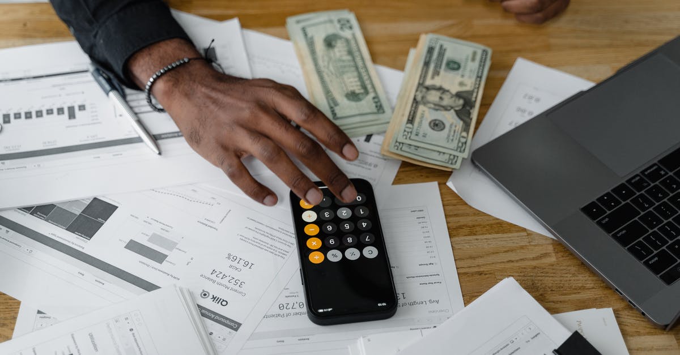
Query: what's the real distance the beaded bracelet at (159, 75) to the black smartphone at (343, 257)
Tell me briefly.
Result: approx 29.8 centimeters
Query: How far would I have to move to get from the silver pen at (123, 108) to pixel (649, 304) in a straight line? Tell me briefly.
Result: 57.5 centimeters
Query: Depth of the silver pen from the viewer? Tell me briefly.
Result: Depth: 94.6 centimeters.
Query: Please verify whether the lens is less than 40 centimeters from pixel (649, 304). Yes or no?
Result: no
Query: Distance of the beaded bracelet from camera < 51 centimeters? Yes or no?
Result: no
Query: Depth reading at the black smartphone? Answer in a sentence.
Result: It's 84.5 centimeters away.
